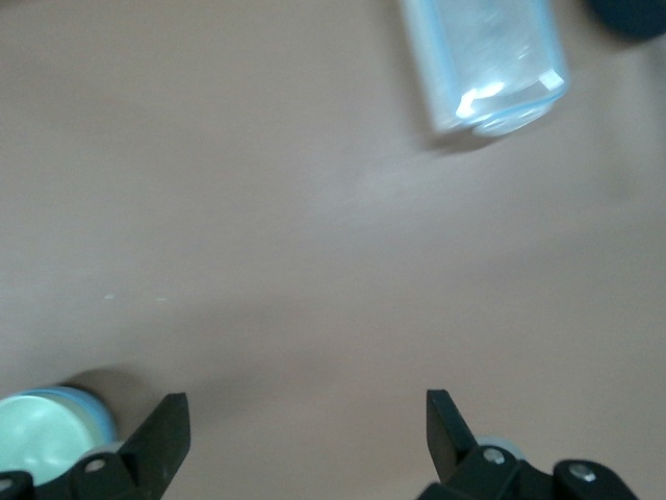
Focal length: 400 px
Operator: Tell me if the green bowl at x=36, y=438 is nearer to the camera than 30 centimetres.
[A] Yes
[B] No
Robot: B
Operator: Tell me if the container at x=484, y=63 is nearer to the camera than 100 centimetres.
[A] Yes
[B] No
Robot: A
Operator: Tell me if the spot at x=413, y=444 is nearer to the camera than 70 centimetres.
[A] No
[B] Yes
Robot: B
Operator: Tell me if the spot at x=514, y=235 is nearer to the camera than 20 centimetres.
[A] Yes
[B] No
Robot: B
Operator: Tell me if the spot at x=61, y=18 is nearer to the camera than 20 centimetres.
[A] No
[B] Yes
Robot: A
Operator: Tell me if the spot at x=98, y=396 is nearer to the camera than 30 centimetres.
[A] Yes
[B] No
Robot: B
